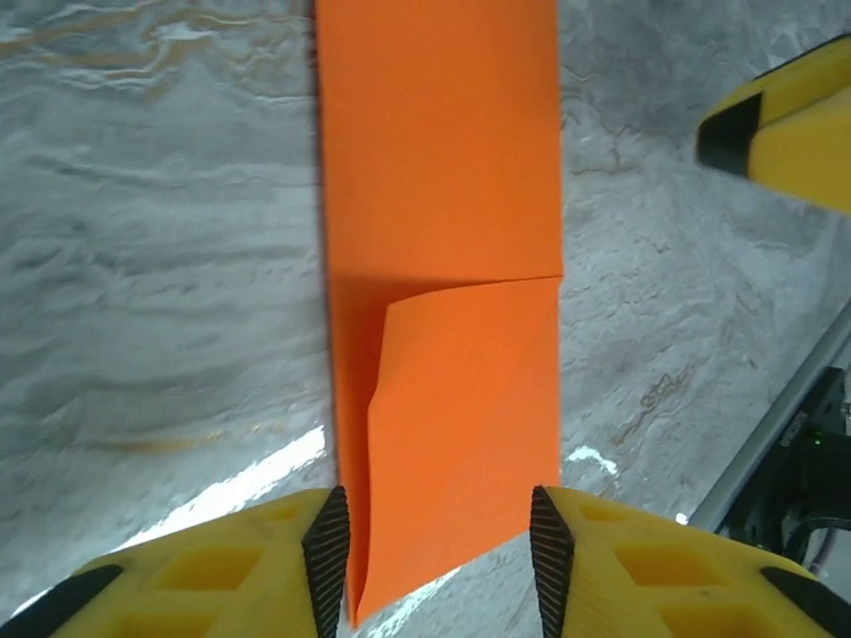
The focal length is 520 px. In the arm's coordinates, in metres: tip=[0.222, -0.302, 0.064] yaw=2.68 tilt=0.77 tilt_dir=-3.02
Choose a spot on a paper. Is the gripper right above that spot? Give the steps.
Paper: at (439, 200)
Going straight down, the gripper lands at: (309, 447)
Offset right in the picture ≈ 0.041 m
Offset up in the picture ≈ 0.066 m
Picture right, in the arm's axes = (cos(yaw), sin(yaw)) = (cos(2.68), sin(2.68)) = (-0.895, 0.445)
Picture up, in the arm's axes = (-sin(yaw), cos(yaw)) = (-0.445, -0.895)
Move = offset right * picture right + offset up * picture up = 0.041 * (-0.895, 0.445) + 0.066 * (-0.445, -0.895) = (-0.066, -0.041) m
Goal = tip + move = (0.222, -0.302) + (-0.066, -0.041) = (0.156, -0.343) m
Distance to move = sqrt((-0.066)^2 + (-0.041)^2) = 0.078 m
Lined up (within 0.02 m)? 0.078 >= 0.02, so no
